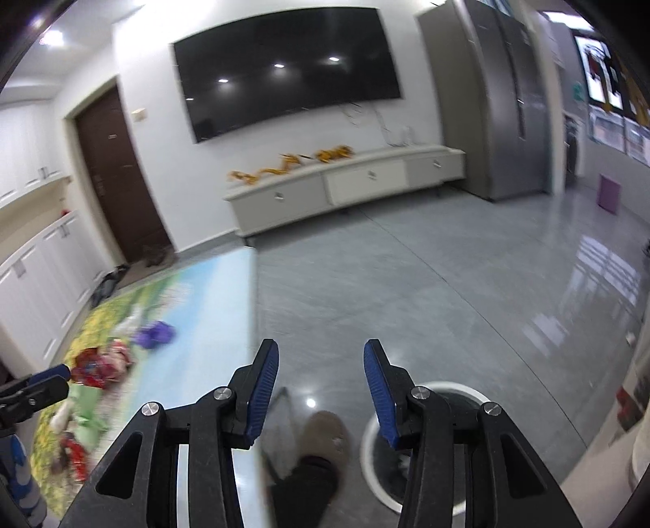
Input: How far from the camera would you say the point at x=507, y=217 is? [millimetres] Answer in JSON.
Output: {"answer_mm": 1356}
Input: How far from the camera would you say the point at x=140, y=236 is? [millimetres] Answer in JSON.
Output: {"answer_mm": 2169}
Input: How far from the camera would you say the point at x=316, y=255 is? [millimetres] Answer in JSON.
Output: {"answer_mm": 1415}
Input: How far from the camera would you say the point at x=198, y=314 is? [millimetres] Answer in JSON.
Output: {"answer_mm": 396}
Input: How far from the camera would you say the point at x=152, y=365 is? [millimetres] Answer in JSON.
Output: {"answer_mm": 315}
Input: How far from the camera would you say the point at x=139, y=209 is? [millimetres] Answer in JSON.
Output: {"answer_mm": 2017}
